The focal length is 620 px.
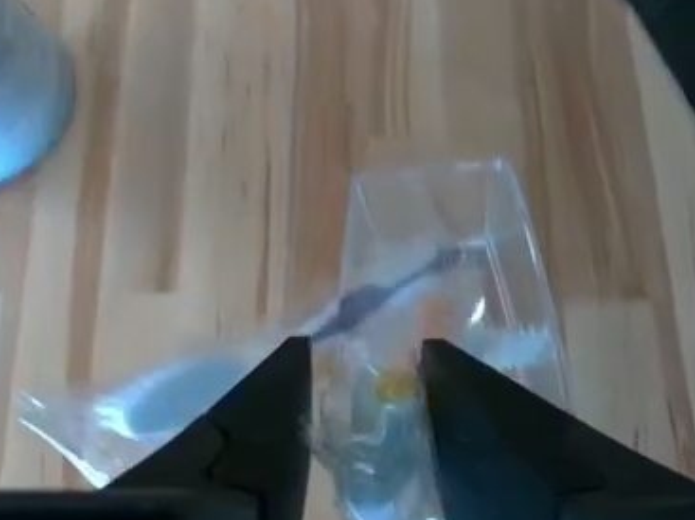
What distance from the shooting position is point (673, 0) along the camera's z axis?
11.8 centimetres

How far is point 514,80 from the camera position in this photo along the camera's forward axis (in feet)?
0.970

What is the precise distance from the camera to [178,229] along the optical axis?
0.995 ft

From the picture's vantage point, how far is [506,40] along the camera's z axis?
0.303 m

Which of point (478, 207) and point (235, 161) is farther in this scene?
point (235, 161)

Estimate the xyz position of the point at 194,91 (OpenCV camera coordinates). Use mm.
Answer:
(-83, -91, 326)

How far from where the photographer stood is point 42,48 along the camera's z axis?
306 millimetres

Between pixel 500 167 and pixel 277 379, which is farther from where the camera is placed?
pixel 500 167

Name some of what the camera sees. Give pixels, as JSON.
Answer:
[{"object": "wrapped toothbrush", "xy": [366, 303]}]

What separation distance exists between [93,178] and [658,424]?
0.288 metres

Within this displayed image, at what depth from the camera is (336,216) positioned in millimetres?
291

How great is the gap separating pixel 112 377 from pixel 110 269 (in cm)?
5.5

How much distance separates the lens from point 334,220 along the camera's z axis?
29.0 cm

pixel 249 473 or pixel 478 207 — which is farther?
pixel 478 207

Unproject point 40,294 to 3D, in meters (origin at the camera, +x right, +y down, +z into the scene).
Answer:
(-0.159, 0.018, 0.307)

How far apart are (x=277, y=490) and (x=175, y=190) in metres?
0.264

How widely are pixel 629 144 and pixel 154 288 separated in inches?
9.01

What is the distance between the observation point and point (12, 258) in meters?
0.315
